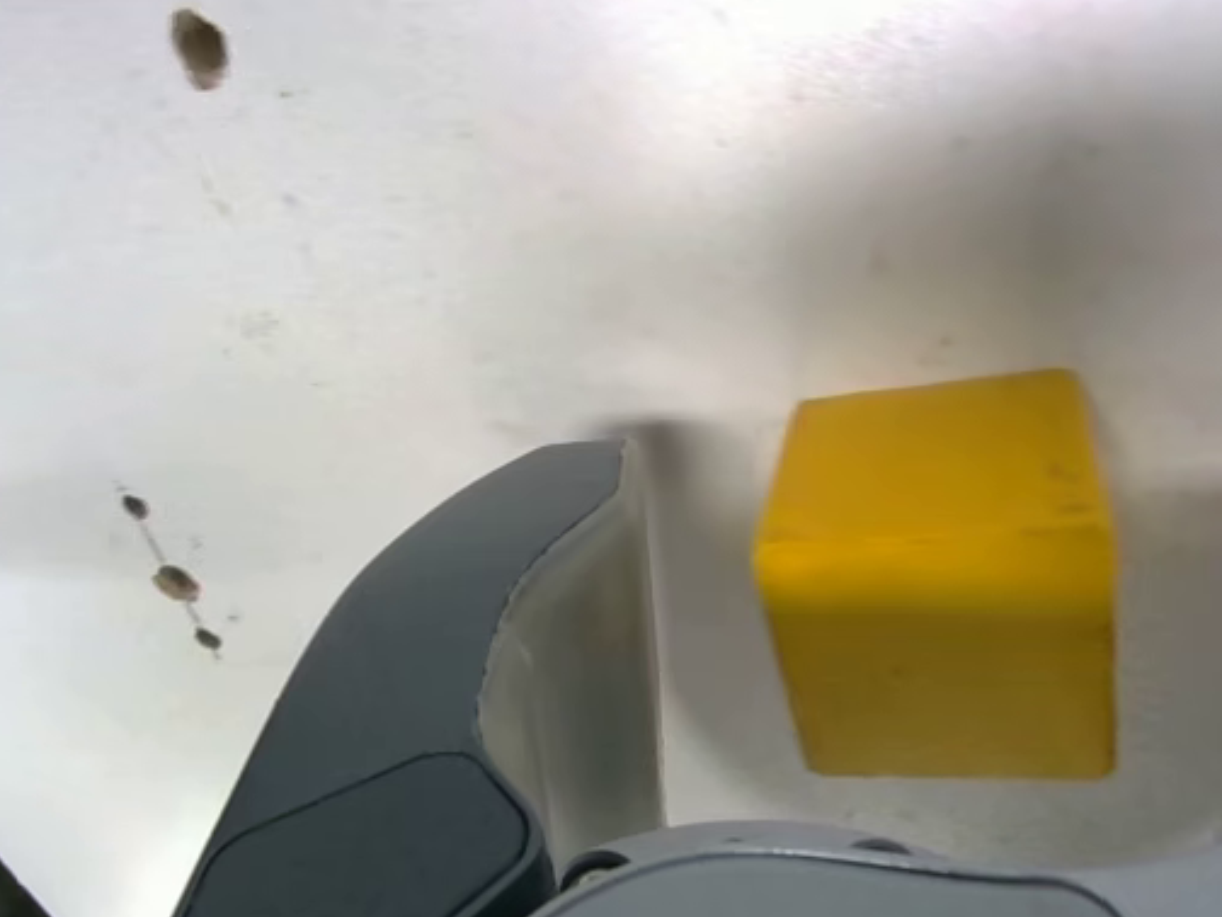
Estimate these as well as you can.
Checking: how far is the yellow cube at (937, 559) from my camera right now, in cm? About 10.9 cm from the camera.
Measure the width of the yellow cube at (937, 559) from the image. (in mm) 40 mm, roughly.
